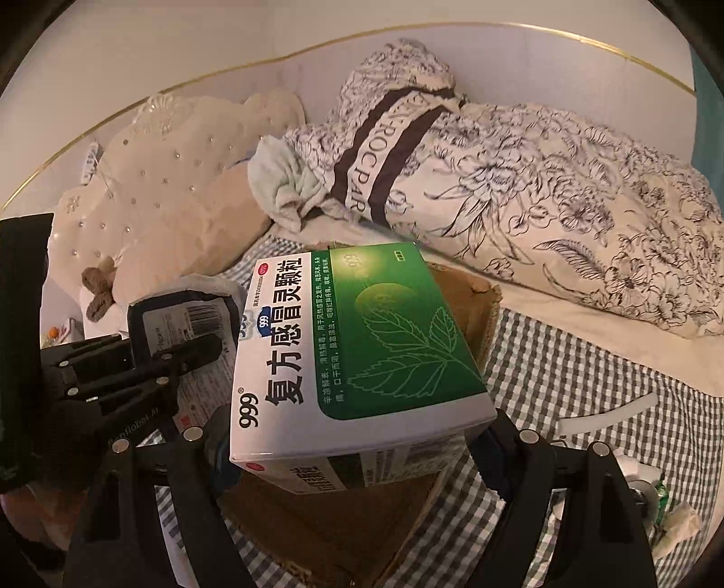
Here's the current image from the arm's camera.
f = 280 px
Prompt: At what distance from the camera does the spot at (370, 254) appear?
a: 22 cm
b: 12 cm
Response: b

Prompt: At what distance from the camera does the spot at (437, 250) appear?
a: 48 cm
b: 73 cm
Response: a

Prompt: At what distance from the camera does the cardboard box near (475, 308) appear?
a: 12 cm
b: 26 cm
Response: b

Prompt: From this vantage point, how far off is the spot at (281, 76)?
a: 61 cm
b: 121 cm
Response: b

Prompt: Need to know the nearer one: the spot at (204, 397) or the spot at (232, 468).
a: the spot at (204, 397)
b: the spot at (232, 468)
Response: b

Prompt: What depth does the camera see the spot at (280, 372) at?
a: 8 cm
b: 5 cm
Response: a

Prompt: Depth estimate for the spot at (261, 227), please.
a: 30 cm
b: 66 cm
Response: b

